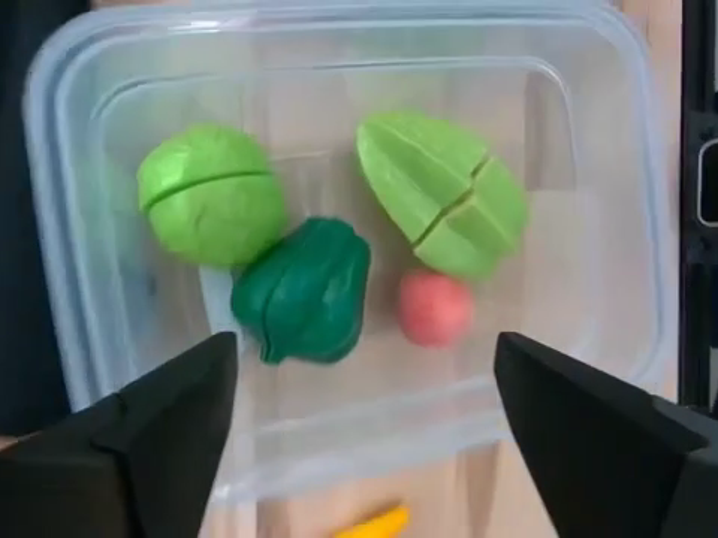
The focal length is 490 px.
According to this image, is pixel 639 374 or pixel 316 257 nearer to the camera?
pixel 316 257

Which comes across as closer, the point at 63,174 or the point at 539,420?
the point at 539,420

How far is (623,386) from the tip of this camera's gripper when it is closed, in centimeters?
4.9

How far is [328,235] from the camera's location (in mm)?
177

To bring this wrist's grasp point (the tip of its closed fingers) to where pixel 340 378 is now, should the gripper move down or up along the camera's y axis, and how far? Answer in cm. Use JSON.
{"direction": "down", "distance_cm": 2.9}

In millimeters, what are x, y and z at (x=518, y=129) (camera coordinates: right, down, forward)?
(78, -69, 243)

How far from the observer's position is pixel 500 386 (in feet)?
0.353

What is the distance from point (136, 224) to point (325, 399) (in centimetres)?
10.9

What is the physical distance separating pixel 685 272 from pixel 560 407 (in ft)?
0.788

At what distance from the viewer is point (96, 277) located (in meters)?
0.176

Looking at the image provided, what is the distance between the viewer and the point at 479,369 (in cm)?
23.8

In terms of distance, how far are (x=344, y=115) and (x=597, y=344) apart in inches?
6.87

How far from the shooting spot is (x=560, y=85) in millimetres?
249

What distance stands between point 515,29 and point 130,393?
9.49 inches

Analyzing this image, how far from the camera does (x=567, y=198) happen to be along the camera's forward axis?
9.89 inches

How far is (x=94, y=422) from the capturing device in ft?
0.204

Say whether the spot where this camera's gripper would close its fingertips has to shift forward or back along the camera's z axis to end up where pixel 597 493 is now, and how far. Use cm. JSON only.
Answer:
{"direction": "back", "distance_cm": 3.5}

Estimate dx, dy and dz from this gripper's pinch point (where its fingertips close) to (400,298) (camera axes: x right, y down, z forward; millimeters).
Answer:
(13, -8, 98)

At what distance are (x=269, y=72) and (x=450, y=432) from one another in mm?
185

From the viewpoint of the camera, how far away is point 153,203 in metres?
0.158

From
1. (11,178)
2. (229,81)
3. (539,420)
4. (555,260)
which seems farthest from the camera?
(555,260)

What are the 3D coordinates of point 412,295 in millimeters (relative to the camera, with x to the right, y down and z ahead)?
(22, 11, 201)

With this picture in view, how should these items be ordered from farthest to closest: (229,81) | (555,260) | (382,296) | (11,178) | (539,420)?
(555,260) → (382,296) → (229,81) → (11,178) → (539,420)

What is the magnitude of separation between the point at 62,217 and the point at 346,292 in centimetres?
10.7

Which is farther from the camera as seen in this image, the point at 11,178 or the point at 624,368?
the point at 624,368

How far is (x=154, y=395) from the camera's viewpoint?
71mm

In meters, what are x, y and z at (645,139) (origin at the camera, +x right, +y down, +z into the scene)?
(0.152, -0.069, 0.265)
